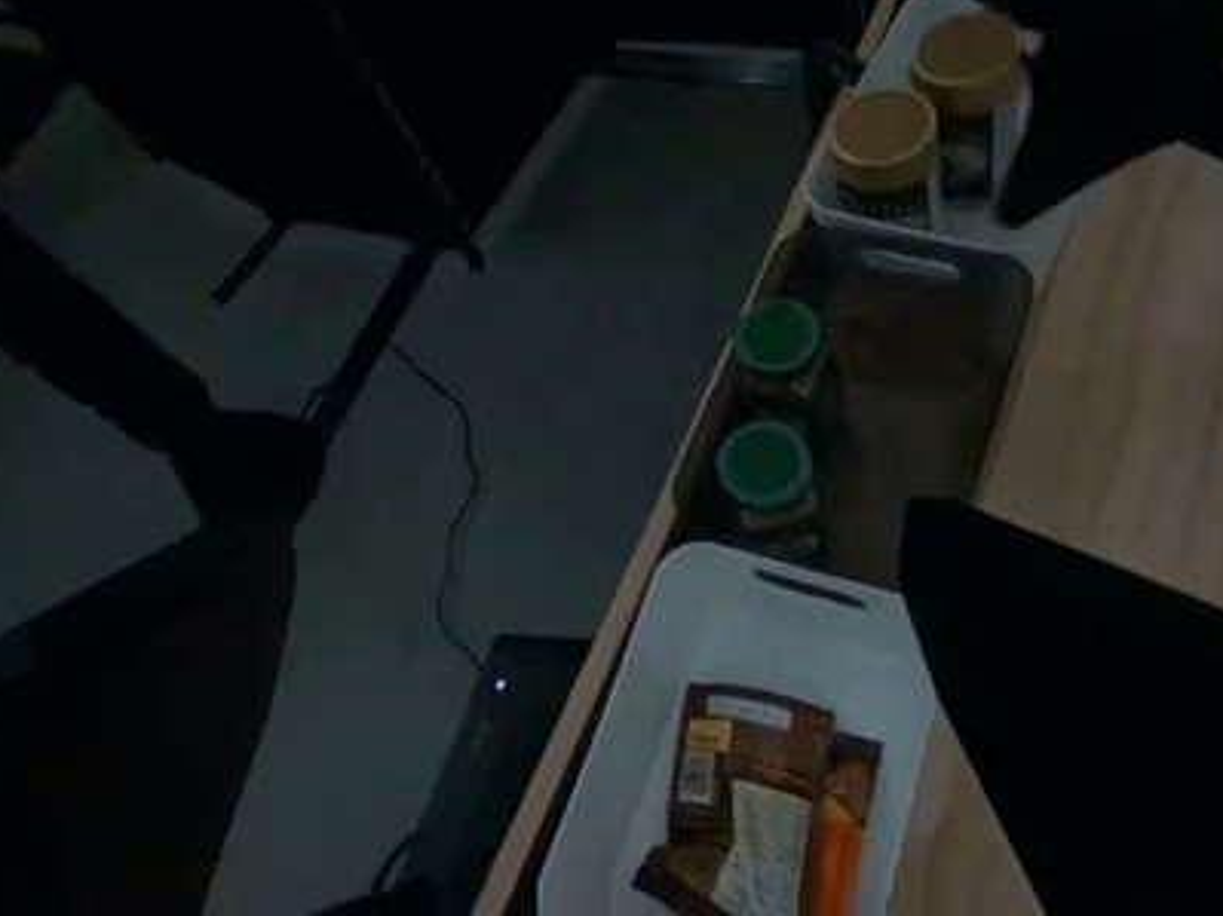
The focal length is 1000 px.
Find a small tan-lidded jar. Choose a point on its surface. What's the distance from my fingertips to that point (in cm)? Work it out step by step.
Where the fingertips would meet: at (616, 548), depth ~ 11.0 cm
Small tan-lidded jar: at (963, 59), depth ~ 55.2 cm
Forward = object depth - fingertip depth = 55.2 - 11.0 = 44.2 cm
Right of the fingertips ~ 23.6 cm
Down from the fingertips ~ -19.5 cm
Distance = sqrt(forward**2 + right**2 + down**2) = sqrt(44.2**2 + 23.6**2 + (-19.5)**2) = 53.8 cm
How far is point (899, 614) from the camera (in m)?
0.46
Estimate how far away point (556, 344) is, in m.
1.84
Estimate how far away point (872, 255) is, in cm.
57.1
